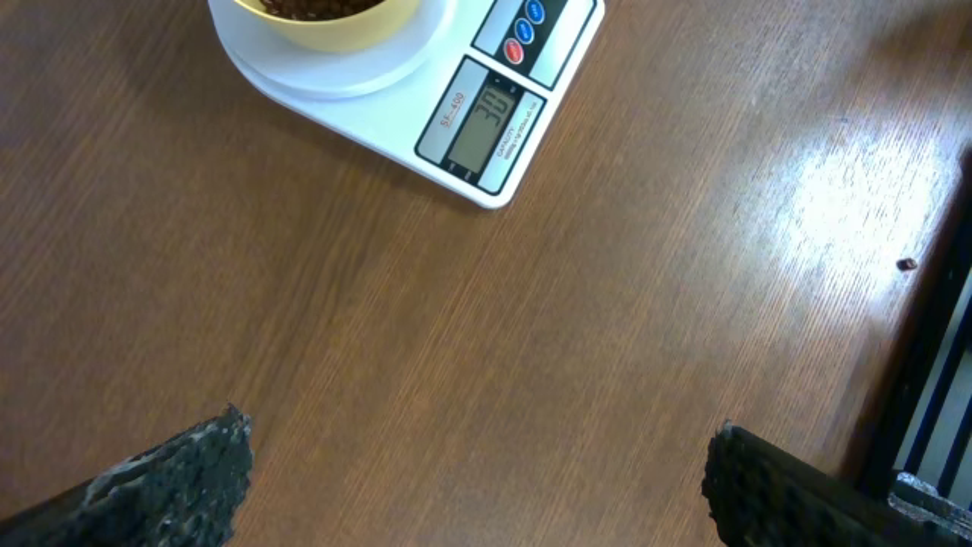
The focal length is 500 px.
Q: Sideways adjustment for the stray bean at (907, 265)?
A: right: 0.264 m
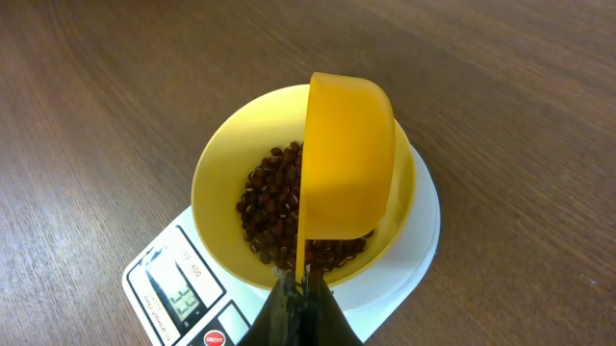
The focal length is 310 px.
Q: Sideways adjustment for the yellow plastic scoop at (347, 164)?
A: right: 0.015 m
